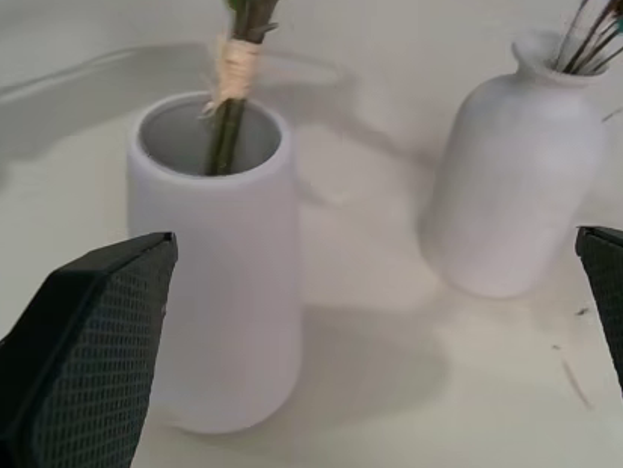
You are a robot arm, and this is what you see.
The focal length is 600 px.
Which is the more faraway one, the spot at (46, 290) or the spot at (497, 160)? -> the spot at (497, 160)
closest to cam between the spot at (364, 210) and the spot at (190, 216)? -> the spot at (190, 216)
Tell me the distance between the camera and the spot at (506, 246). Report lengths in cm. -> 31.9 cm
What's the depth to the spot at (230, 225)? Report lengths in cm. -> 19.9 cm
